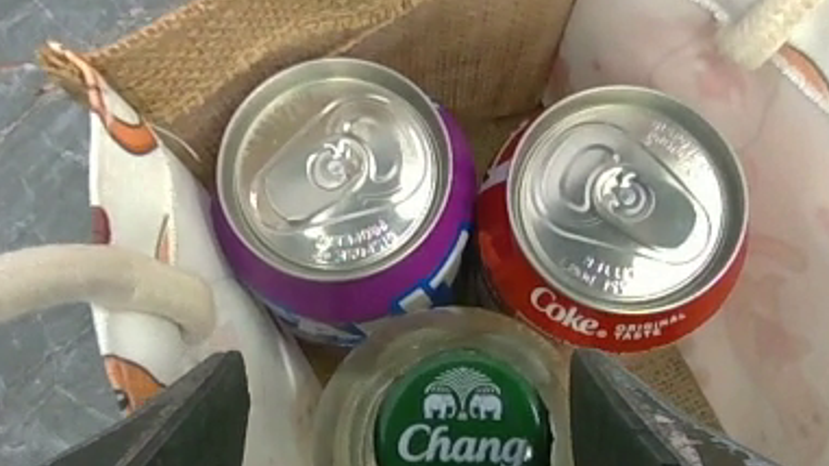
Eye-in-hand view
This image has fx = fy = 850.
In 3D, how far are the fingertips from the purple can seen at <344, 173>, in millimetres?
60mm
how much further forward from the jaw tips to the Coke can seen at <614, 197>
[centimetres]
5cm
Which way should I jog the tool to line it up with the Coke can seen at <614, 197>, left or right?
right
